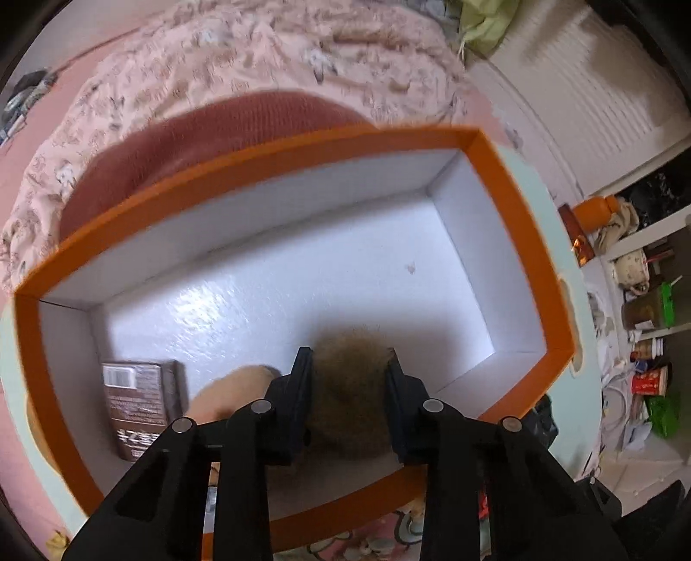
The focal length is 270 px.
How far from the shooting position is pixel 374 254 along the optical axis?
6.04 inches

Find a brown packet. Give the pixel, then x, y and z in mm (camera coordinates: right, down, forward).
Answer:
(138,405), at (-109, 59, 100)

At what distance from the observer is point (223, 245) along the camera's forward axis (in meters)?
0.134

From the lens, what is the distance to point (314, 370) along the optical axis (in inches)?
4.37

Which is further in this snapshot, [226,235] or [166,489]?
[226,235]

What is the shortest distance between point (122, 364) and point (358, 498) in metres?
0.135

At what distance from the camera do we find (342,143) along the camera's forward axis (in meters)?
0.096

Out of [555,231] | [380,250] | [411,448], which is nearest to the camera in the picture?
[411,448]

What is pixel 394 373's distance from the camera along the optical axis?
9.6 centimetres

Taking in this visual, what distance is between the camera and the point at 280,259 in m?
0.142

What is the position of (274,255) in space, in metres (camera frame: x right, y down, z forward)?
(-0.038, -0.021, 0.141)

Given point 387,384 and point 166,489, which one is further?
point 387,384

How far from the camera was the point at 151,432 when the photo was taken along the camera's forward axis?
0.099m

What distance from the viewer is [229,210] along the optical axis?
0.108m

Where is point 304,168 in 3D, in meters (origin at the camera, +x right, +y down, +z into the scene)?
(-0.017, -0.053, 0.103)

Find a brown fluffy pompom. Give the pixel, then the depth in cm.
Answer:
[350, 388], 10.7 cm

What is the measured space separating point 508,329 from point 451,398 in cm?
5.9

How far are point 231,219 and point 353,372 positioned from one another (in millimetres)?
90

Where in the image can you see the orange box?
(518, 224)

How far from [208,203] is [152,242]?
0.035 metres
